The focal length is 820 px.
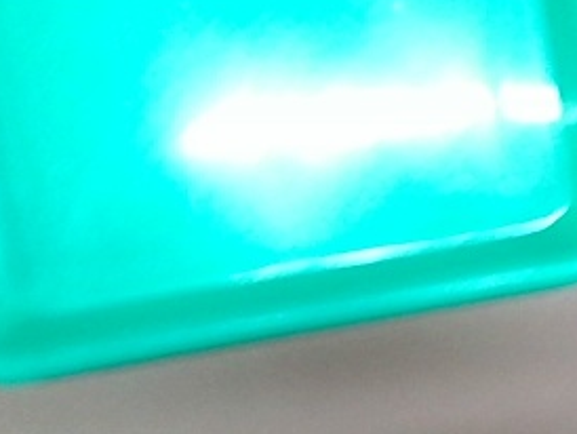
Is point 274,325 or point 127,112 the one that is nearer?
point 274,325

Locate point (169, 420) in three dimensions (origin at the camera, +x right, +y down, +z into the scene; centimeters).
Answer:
(-4.5, 7.7, 31.4)

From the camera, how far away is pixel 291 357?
30.9 cm

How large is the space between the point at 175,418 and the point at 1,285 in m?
0.08

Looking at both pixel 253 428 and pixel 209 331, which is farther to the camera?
pixel 253 428

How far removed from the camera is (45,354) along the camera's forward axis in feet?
0.97

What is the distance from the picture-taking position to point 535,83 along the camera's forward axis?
295mm

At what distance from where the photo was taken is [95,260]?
31.7 centimetres

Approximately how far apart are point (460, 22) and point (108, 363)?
0.17m

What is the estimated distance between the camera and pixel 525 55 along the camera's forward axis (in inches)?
11.65

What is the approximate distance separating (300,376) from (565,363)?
0.10 m

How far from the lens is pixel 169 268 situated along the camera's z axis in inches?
12.31

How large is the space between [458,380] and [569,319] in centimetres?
4.8

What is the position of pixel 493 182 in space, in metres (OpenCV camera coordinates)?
(0.076, -0.013, 0.297)

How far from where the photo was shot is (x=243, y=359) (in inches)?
12.25

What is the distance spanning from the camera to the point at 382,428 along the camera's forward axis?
0.30m

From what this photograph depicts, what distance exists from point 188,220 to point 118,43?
6.7cm

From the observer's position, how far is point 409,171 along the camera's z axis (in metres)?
0.30

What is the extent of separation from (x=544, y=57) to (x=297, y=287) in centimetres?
12.3

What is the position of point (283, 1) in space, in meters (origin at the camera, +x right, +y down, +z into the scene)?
(-0.001, -0.077, 0.308)
